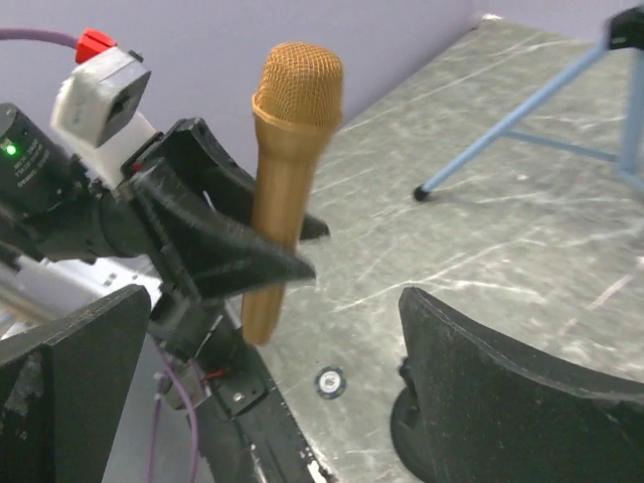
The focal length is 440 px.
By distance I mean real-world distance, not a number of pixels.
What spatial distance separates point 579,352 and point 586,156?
0.276 meters

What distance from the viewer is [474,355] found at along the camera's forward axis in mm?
91

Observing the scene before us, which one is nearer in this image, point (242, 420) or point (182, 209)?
point (182, 209)

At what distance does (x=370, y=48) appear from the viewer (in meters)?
0.809

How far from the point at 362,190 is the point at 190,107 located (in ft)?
1.017

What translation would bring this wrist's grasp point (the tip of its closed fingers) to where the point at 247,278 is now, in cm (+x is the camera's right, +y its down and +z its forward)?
(-3.1, 0.6, 13.0)

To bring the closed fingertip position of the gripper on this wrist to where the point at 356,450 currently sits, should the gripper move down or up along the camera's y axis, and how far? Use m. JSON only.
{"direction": "down", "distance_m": 0.211}

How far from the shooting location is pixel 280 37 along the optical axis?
70.7cm

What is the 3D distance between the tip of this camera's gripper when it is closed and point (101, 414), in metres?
0.062

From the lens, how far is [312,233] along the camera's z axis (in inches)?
11.93

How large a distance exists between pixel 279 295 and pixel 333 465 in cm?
27.7

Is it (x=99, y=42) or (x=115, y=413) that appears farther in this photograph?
(x=99, y=42)

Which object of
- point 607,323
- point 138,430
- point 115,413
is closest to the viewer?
point 115,413

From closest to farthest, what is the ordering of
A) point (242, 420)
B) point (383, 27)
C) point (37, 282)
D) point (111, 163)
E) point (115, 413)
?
point (115, 413) < point (111, 163) < point (242, 420) < point (37, 282) < point (383, 27)

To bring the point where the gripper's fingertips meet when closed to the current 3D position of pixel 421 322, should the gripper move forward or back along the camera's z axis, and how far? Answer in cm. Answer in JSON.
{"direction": "back", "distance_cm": 2.1}

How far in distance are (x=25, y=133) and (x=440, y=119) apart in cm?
63.6

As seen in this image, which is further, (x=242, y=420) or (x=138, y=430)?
(x=138, y=430)

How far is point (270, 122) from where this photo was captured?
214mm

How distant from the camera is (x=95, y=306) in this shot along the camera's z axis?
11.4cm

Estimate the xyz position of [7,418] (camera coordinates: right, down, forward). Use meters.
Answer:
(-0.055, 0.031, 0.072)

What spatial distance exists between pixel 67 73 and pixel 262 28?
0.297 metres

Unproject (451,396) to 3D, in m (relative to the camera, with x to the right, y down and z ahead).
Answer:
(0.030, 0.036, 0.104)

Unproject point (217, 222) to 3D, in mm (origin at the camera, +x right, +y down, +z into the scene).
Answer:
(-63, -11, 257)

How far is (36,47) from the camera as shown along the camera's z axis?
1.763 feet

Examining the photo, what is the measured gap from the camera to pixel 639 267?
0.494m

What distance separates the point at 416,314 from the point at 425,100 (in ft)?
2.379

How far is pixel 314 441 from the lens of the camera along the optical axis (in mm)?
504
